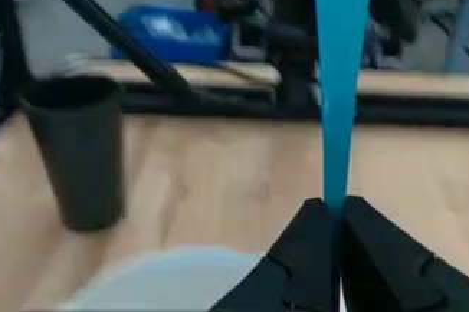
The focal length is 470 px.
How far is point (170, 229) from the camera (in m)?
0.427
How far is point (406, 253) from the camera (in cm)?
7.4
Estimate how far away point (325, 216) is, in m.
0.092
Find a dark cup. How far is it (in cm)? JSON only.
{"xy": [79, 160], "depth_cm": 36.9}
